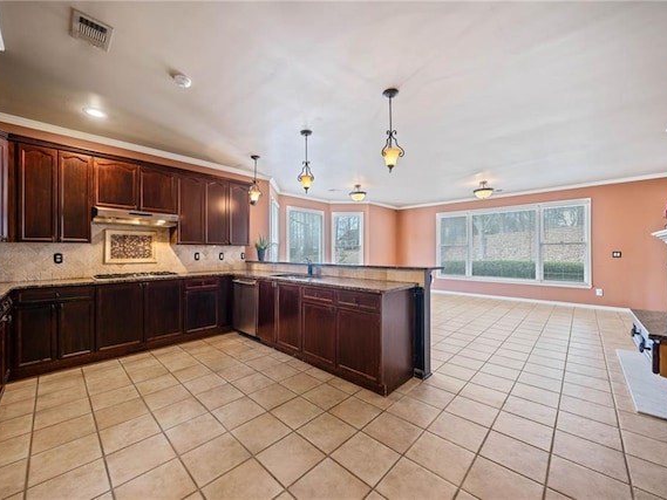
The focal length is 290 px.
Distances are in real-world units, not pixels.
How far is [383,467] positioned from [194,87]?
327 centimetres

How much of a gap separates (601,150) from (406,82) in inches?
145

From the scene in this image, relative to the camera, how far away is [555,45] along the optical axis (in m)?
2.12

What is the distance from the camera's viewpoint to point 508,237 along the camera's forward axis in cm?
734

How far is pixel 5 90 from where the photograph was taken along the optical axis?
259 centimetres

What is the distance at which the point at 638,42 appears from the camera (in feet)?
6.99

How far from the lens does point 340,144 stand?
4049 mm

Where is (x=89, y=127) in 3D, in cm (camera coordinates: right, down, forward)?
(-291, -147, 338)

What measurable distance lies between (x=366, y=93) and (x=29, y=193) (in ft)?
11.9

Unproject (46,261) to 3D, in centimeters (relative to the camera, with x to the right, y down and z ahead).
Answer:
(-334, 14, 327)

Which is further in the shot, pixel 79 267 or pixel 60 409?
pixel 79 267

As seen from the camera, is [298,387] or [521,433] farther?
[298,387]

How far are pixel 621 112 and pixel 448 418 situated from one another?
11.8ft

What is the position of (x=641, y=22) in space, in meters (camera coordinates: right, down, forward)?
(1.98, -1.47, 1.96)

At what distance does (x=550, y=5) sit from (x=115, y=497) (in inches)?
144

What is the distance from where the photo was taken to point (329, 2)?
173cm

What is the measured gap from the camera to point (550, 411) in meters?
2.37

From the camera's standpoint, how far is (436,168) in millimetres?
5183

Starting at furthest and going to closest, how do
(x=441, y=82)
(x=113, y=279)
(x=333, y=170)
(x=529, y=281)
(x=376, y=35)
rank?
(x=529, y=281) > (x=333, y=170) > (x=113, y=279) > (x=441, y=82) > (x=376, y=35)

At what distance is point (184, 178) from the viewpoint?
4.15m

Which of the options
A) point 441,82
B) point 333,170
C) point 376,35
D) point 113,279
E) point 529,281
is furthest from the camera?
point 529,281

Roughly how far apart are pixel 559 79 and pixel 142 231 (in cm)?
500

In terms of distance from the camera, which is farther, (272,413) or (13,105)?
(13,105)
